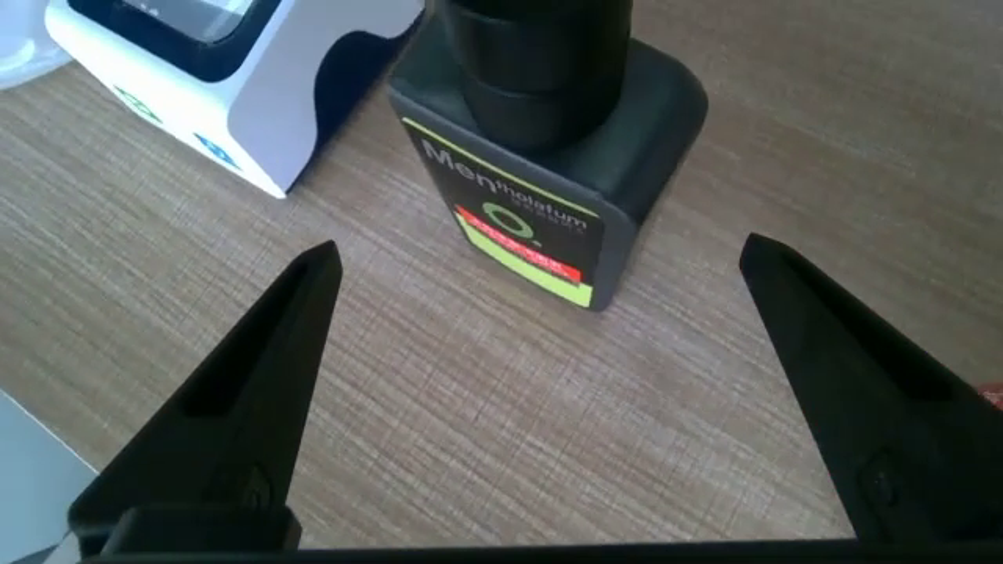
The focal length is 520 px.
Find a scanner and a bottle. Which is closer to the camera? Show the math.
Scanner: pixel (220, 63), depth ≈ 16.8 cm
Bottle: pixel (541, 141), depth ≈ 9.2 cm
Depths: 9.2 < 16.8
Answer: bottle
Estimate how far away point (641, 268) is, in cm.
19.3
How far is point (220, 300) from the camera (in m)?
0.209
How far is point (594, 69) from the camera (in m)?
0.081
